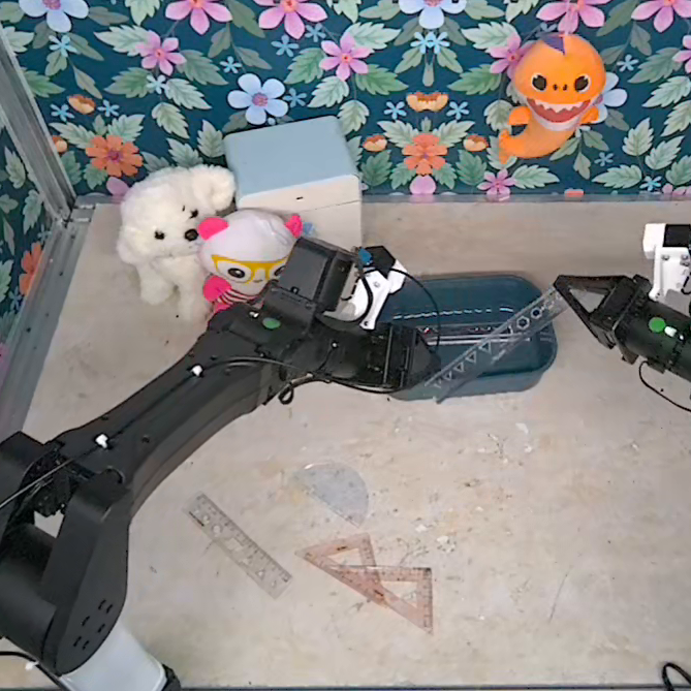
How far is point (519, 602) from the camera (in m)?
0.841
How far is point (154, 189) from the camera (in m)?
0.955
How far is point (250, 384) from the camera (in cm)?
59.9
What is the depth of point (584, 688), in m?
0.808
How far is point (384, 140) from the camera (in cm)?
118.3
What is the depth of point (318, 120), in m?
1.128
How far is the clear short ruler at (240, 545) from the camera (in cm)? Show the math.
Edge pixels: (194, 502), (285, 588)
Actual span ≈ 15.0 cm
Apparent span = √((285 − 194)² + (588 − 502)²) = 125 px
Focal length ≈ 760 px
Distance = focal length × actual span / apparent span = 760 × 15.0 / 125 = 91.2 cm
